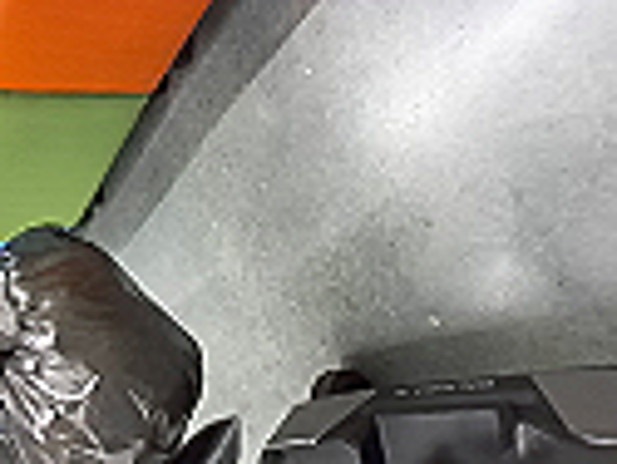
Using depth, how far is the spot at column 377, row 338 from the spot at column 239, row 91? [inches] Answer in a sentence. They're about 23 inches apart.
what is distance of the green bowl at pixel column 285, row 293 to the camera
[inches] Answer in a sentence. This photo doesn't show any green bowl.
